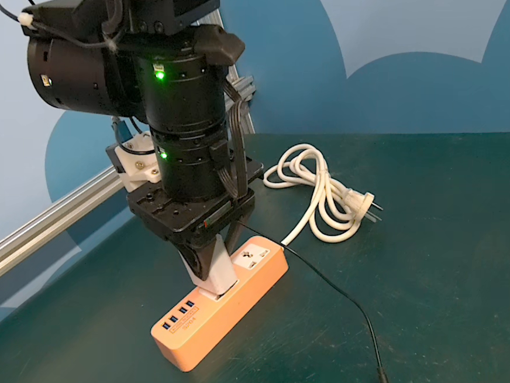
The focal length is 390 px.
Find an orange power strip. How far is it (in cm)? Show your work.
Location: (193, 327)
Edges: (164, 356), (276, 244)
Size in pixels = √((276 - 164)² + (356 - 244)²) = 158 px
Actual size ≈ 14.7 cm
Depth = focal length · actual size / size in pixels = 390 · 14.7 / 158 = 36.3 cm
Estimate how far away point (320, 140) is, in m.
0.647
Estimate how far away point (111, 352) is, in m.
0.399
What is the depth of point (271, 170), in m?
0.611
